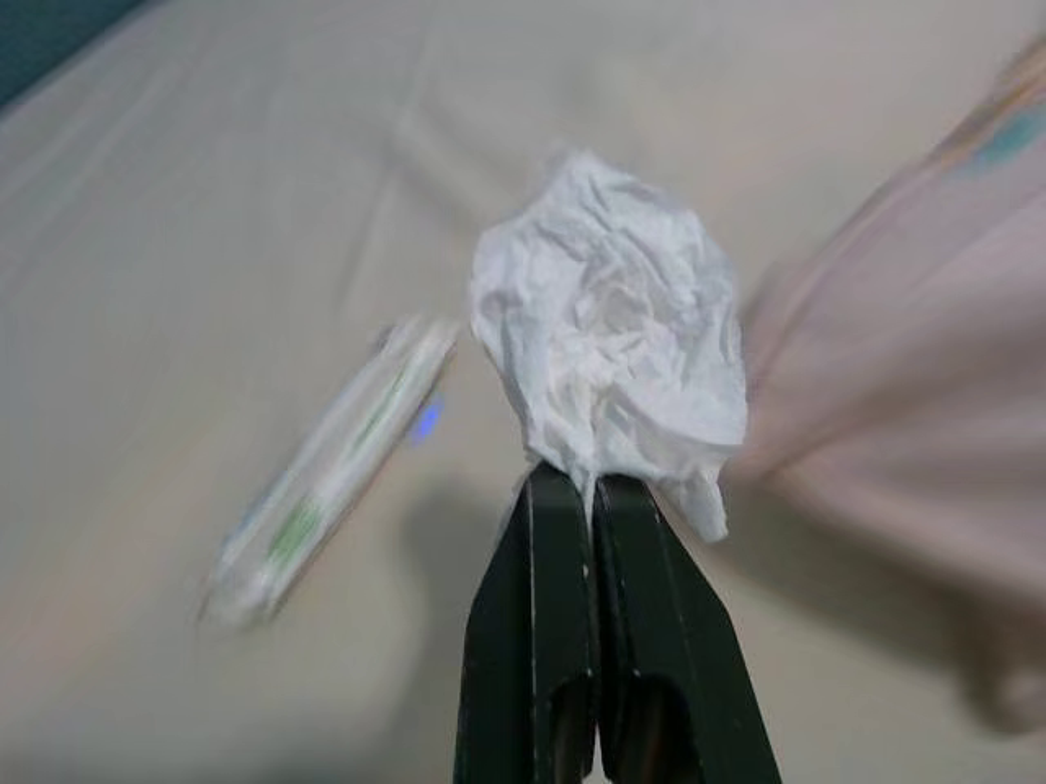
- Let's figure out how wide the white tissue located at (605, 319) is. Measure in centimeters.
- 4.2 centimeters.
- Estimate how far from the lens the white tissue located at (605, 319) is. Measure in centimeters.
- 11.4 centimeters.
